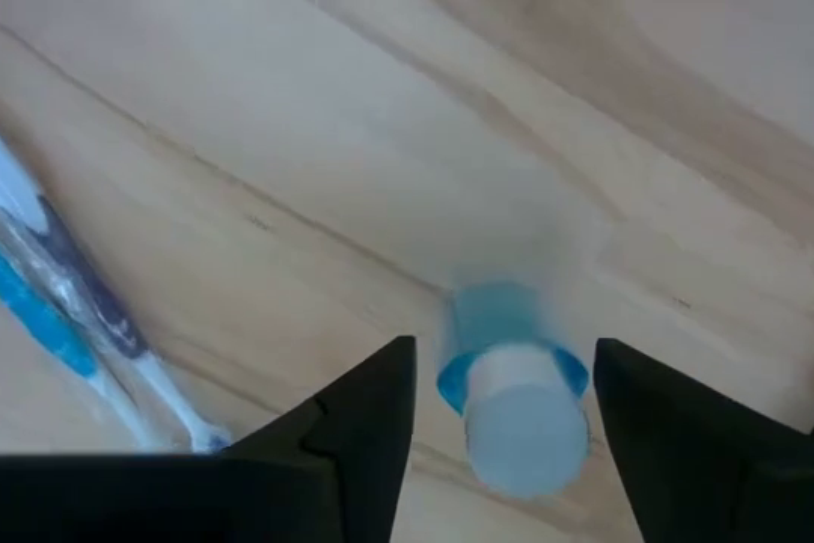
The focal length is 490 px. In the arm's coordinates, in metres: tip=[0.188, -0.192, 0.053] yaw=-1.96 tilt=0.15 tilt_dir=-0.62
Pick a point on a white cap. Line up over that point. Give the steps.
White cap: pixel (528, 438)
Where the gripper would land: (507, 355)
Error right in the image ≈ 0.001 m
Error up in the image ≈ -0.006 m
Image right, in the arm's axes = (cos(yaw), sin(yaw)) = (cos(-1.96), sin(-1.96)) = (-0.379, -0.925)
Image up, in the arm's axes = (-sin(yaw), cos(yaw)) = (0.925, -0.379)
Move = error right × image right + error up × image up = 0.001 × (-0.379, -0.925) + (-0.006) × (0.925, -0.379) = (-0.006, 0.001) m
New position = tip + move = (0.188, -0.192) + (-0.006, 0.001) = (0.182, -0.191) m
Distance to move = √((-0.006)² + 0.001²) = 0.006 m
Lined up before the move (within 0.02 m)? 0.006 < 0.02, so yes
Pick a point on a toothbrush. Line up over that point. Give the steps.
Toothbrush: pixel (12, 195)
Where the gripper would land: (507, 355)
Error right in the image ≈ -0.154 m
Error up in the image ≈ 0.033 m
Image right, in the arm's axes = (cos(yaw), sin(yaw)) = (cos(-1.96), sin(-1.96)) = (-0.379, -0.925)
Image up, in the arm's axes = (-sin(yaw), cos(yaw)) = (0.925, -0.379)
Move = error right × image right + error up × image up = -0.154 × (-0.379, -0.925) + 0.033 × (0.925, -0.379) = (0.089, 0.130) m
New position = tip + move = (0.188, -0.192) + (0.089, 0.130) = (0.277, -0.062) m
Distance to move = √(0.089² + 0.130²) = 0.158 m
Lined up before the move (within 0.02 m)? 0.158 ≥ 0.02, so no
